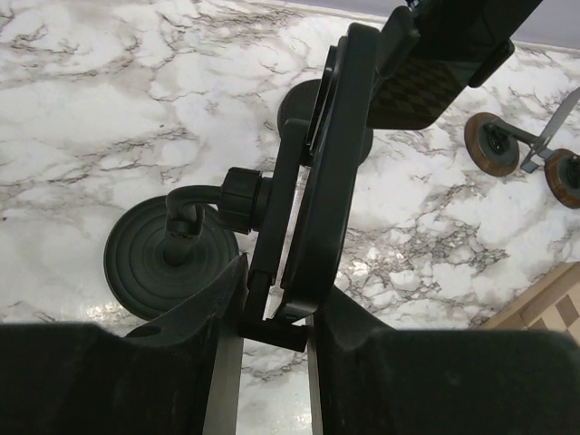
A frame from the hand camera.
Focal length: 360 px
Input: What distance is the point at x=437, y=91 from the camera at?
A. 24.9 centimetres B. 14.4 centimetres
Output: A. 24.9 centimetres
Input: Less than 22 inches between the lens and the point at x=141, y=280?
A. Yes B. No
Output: A. Yes
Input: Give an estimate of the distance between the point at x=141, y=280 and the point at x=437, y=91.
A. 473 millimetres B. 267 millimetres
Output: B. 267 millimetres
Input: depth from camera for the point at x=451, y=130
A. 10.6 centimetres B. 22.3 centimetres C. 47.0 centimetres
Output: C. 47.0 centimetres
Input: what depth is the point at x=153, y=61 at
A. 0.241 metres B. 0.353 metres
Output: B. 0.353 metres
